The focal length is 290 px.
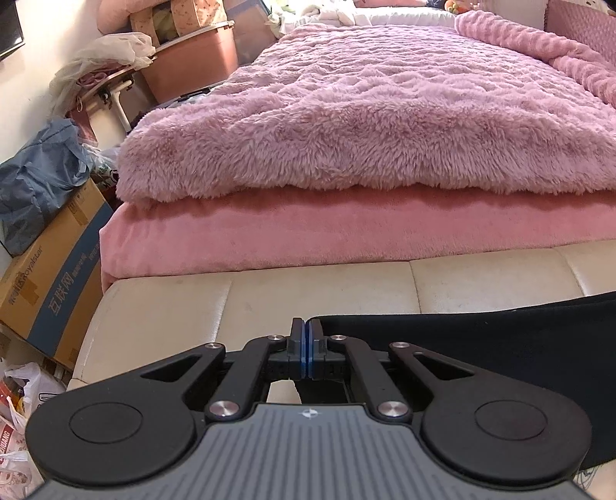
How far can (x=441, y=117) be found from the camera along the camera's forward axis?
0.886ft

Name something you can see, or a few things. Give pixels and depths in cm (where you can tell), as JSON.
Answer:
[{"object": "fluffy blanket", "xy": [365, 115], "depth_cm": 28.6}, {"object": "storage bin", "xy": [192, 65], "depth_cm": 126.2}, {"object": "cardboard box", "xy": [54, 277]}]

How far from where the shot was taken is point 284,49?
1065mm

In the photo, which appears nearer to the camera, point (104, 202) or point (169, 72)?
point (104, 202)

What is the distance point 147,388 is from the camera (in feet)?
0.20

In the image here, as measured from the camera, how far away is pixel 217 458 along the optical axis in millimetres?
43

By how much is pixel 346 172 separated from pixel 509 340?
0.24 metres

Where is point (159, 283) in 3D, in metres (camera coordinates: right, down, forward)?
(-0.200, 0.037, 0.341)

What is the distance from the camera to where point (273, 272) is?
319mm

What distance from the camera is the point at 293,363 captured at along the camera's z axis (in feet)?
0.32

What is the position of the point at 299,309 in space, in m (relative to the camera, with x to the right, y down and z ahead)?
(-0.010, 0.053, 0.279)

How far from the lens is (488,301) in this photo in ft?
0.78

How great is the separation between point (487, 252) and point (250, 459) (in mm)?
319

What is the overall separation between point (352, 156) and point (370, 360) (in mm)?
257

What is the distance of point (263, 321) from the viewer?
27.7 centimetres

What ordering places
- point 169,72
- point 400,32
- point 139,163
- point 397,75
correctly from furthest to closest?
point 169,72, point 400,32, point 397,75, point 139,163

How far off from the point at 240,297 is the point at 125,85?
4.776ft

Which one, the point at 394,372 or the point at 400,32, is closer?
the point at 394,372
